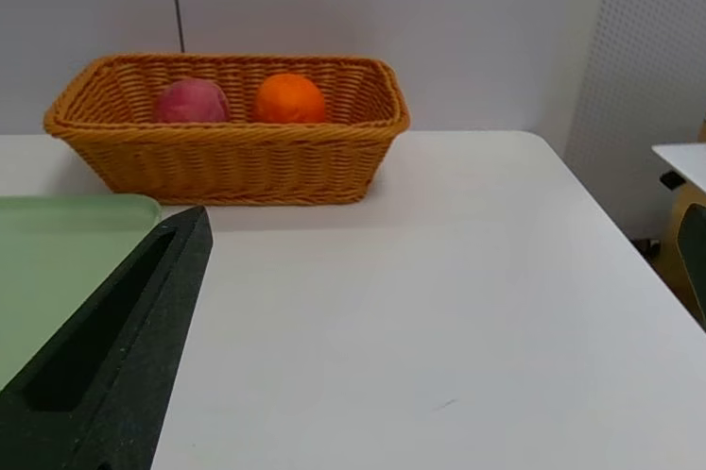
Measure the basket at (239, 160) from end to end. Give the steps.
Real size ≈ 27.2 cm
Opposite edges: (45, 129), (405, 129)
Apparent size = 405 - 45 = 360 px
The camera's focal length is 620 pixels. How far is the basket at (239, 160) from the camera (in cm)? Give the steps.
Distance from the camera = focal length · real size / apparent size = 620 · 27.2 / 360 = 46.8 cm
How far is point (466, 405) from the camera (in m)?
0.366
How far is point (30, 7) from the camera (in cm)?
58.3
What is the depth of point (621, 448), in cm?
34.4
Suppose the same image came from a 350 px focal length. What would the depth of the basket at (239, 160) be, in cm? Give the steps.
Distance from the camera = focal length · real size / apparent size = 350 · 27.2 / 360 = 26.4 cm
